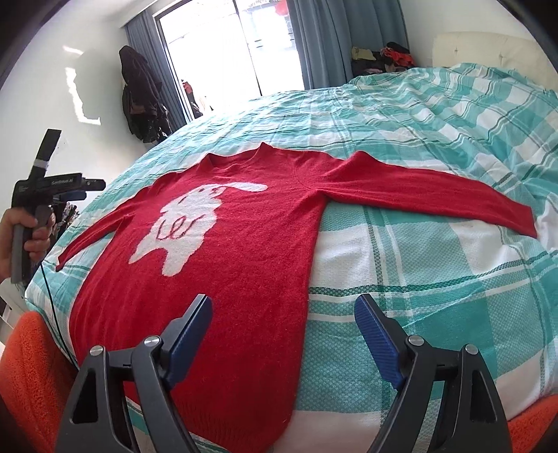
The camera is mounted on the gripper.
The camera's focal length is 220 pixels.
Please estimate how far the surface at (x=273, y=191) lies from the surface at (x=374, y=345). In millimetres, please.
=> 253 mm
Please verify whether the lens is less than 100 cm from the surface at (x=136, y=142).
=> no
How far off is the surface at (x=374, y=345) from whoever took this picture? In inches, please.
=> 3.2 in
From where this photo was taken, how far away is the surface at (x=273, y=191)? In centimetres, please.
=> 29.9 cm
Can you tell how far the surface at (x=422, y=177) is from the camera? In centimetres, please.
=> 24.5 cm
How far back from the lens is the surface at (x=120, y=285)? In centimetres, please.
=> 19.8 cm
